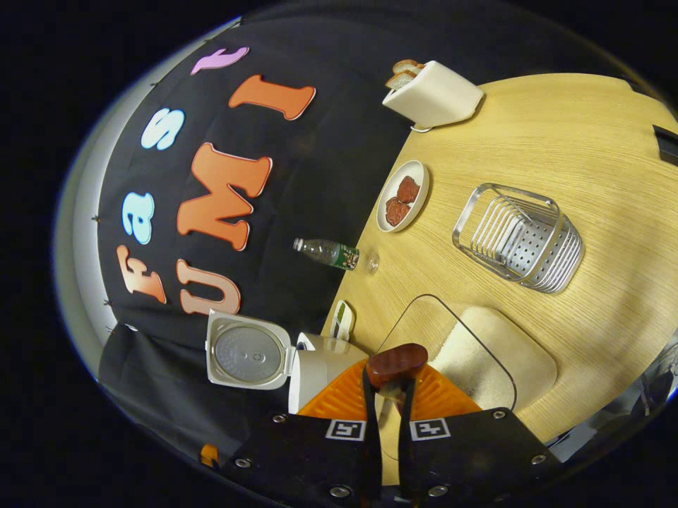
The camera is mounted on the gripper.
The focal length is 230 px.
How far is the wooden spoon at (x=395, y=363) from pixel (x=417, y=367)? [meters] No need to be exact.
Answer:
Approximately 0.01 metres.
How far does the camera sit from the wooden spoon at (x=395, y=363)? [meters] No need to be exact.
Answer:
The wooden spoon at (x=395, y=363) sits about 0.10 metres away.
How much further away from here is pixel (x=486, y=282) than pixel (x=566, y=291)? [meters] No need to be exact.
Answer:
Approximately 0.12 metres.
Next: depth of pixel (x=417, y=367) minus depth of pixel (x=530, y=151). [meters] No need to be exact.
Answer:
-0.10 metres, approximately.
